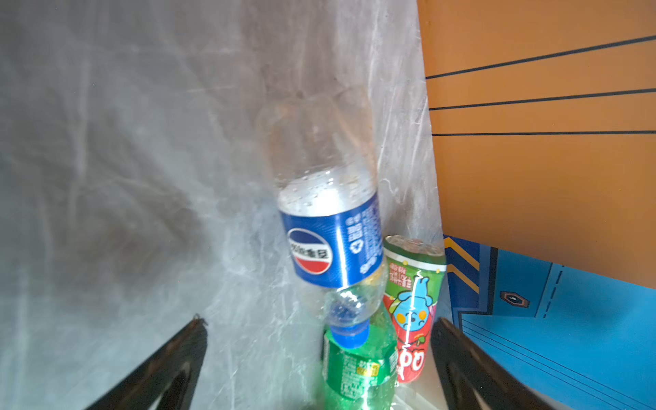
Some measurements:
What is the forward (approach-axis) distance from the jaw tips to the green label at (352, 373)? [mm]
About 41 millimeters, forward only.

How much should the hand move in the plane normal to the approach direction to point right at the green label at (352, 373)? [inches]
The gripper should go 1.0 inches right and 4.0 inches down.

